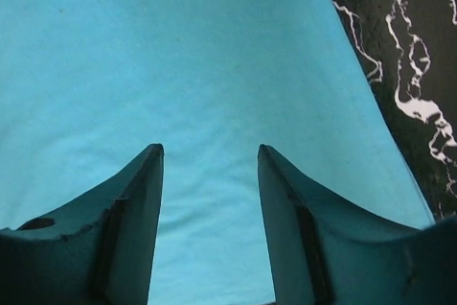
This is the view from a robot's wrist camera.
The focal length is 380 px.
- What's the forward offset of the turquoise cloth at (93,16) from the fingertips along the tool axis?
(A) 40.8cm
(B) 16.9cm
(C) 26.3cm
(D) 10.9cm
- D
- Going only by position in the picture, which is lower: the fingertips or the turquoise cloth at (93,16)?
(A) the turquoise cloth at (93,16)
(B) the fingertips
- B
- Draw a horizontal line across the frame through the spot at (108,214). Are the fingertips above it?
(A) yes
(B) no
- A
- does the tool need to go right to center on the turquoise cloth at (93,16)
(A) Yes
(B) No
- B
